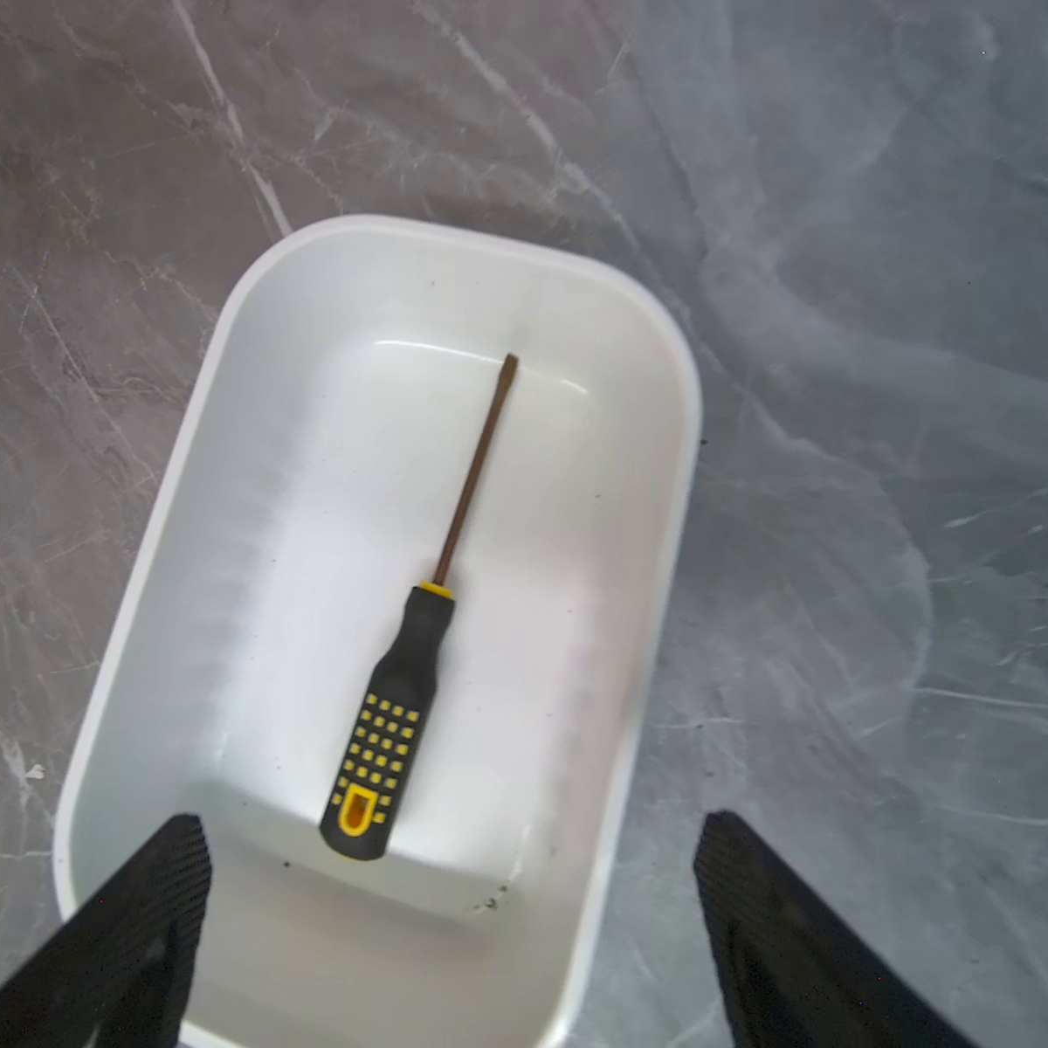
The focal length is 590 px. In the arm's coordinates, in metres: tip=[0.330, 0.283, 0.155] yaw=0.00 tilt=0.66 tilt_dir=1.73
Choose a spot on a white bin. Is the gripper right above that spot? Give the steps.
White bin: pixel (427, 948)
Spot straight below the gripper: (507, 714)
Gap right in the image: about -0.030 m
Gap up in the image: about -0.077 m
Image right, in the arm's axes = (cos(yaw), sin(yaw)) = (cos(0.00), sin(0.00)) = (1.000, 0.000)
Image up, in the arm's axes = (-sin(yaw), cos(yaw)) = (0.000, 1.000)
Move = gap right * image right + gap up * image up = -0.030 * (1.000, 0.000) + (-0.077) * (0.000, 1.000) = (-0.030, -0.077) m
Goal = tip + move = (0.330, 0.283) + (-0.030, -0.077) = (0.300, 0.206) m
Length of the move = sqrt((-0.030)^2 + (-0.077)^2) = 0.083 m
Lined up (within 0.02 m)? 0.083 >= 0.02, so no
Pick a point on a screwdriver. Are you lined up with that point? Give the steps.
Screwdriver: pixel (369, 788)
Spot straight below the gripper: (507, 714)
Gap right in the image: about -0.050 m
Gap up in the image: about -0.022 m
Image right, in the arm's axes = (cos(yaw), sin(yaw)) = (cos(0.00), sin(0.00)) = (1.000, 0.000)
Image up, in the arm's axes = (-sin(yaw), cos(yaw)) = (0.000, 1.000)
Move = gap right * image right + gap up * image up = -0.050 * (1.000, 0.000) + (-0.022) * (0.000, 1.000) = (-0.050, -0.022) m
Goal = tip + move = (0.330, 0.283) + (-0.050, -0.022) = (0.280, 0.261) m
Length of the move = sqrt((-0.050)^2 + (-0.022)^2) = 0.055 m
Lined up (within 0.02 m)? 0.055 >= 0.02, so no
